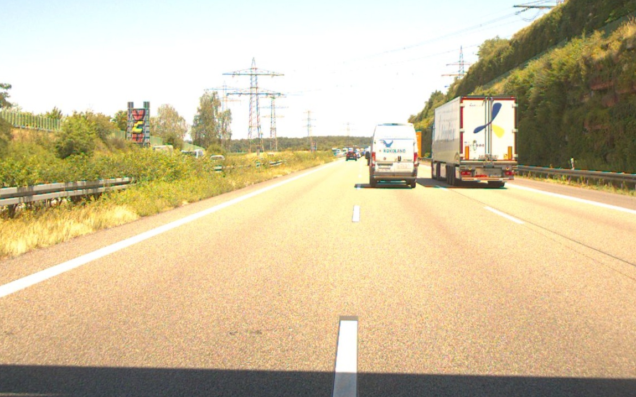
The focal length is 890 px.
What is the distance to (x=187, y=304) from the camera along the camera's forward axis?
912 centimetres

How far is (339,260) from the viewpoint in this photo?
41.4 ft

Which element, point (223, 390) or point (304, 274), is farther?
point (304, 274)

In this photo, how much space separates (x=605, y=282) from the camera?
1045cm

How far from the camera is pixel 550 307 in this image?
353 inches

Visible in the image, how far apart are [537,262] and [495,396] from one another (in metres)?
6.98

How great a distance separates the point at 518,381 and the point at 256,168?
48019mm

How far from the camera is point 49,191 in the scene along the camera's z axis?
19.3 meters

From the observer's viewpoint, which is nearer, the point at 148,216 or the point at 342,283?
the point at 342,283

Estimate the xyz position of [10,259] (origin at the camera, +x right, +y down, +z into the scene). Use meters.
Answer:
(-4.37, 0.82, 13.03)

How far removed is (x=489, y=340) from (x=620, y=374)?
1.28 m

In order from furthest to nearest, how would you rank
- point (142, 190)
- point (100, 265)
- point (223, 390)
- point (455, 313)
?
point (142, 190)
point (100, 265)
point (455, 313)
point (223, 390)

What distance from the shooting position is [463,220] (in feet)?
65.3

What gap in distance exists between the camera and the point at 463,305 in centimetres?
903

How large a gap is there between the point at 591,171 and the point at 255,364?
38.3m

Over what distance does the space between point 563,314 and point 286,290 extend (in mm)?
3080

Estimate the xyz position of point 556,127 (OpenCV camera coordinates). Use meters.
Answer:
(17.27, -4.90, 63.82)

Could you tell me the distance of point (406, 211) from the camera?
22.8 metres

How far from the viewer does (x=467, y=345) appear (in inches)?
280

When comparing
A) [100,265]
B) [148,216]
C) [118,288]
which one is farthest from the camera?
[148,216]

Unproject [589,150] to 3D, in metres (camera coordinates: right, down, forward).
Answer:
(16.49, -2.75, 53.49)

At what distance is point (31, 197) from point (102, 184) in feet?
16.3

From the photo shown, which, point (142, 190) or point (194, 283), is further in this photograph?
point (142, 190)
